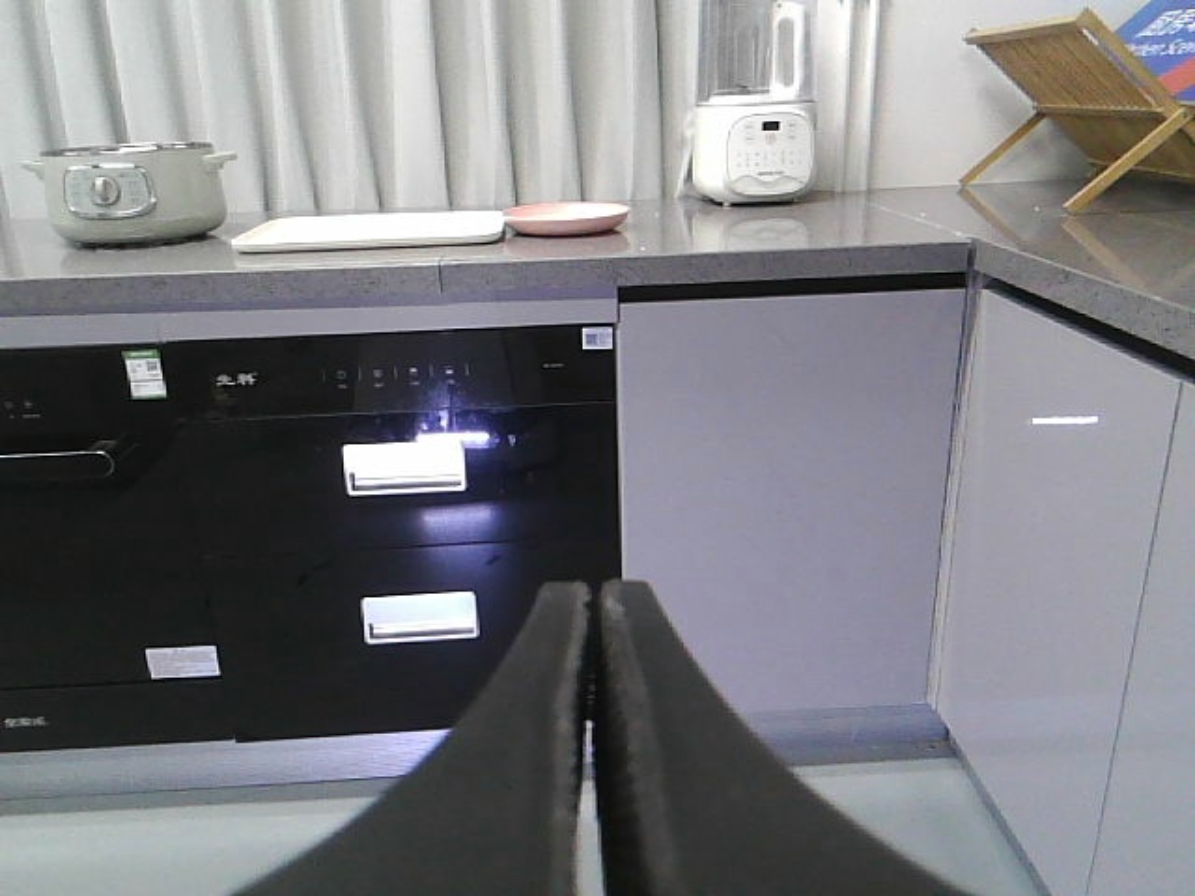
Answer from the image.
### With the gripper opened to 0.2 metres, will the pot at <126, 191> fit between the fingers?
Yep.

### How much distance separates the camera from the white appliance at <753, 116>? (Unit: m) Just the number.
1.55

